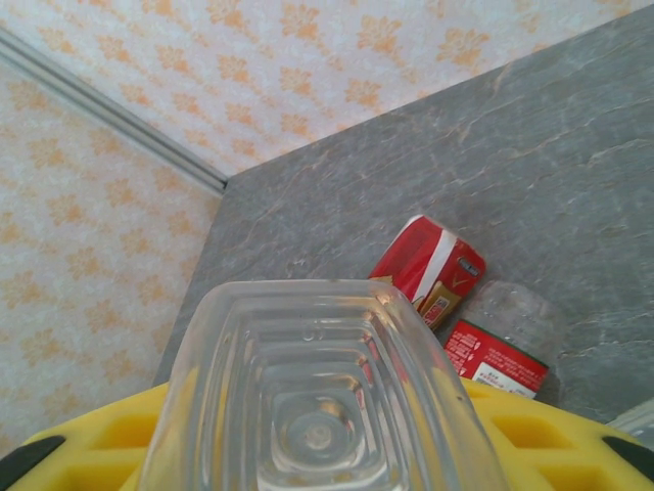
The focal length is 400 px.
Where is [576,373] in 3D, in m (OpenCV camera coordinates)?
(0.166, 0.089, 0.268)

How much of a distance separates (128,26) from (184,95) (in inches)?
4.94

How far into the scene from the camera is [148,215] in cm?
75.8

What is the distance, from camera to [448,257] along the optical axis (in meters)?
0.308

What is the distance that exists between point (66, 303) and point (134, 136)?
0.315m

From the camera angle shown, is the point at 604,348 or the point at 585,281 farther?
the point at 585,281

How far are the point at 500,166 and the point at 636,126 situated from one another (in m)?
0.107

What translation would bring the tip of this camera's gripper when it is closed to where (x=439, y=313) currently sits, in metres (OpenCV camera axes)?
(0.089, 0.023, 0.234)

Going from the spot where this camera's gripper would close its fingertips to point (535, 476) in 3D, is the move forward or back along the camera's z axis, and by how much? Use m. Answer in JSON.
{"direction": "back", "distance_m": 0.039}

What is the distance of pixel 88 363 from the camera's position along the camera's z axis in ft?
2.157

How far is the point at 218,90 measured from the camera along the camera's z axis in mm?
613

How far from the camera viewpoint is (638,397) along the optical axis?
24.2 centimetres

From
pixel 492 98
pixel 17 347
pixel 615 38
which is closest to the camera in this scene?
pixel 615 38

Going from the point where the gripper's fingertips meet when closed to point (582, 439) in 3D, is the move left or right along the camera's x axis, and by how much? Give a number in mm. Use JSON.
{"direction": "right", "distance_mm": 40}

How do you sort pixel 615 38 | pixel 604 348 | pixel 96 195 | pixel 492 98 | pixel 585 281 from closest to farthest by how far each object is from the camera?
pixel 604 348 → pixel 585 281 → pixel 615 38 → pixel 492 98 → pixel 96 195

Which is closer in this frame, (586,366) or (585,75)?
(586,366)

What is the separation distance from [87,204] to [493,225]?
2.142ft

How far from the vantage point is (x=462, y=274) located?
32.0 centimetres

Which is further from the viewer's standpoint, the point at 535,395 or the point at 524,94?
the point at 524,94

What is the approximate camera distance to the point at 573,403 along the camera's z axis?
262 millimetres

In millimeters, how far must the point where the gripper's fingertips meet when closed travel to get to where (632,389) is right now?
247

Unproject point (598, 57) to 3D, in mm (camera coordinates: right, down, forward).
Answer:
(246, -170, 364)

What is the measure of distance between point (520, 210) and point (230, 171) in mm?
622

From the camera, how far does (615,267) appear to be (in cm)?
28.1

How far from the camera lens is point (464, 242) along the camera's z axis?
0.309 m

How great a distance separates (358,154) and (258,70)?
0.183 metres

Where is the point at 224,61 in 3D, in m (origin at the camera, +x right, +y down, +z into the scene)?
(-0.150, -0.252, 0.556)
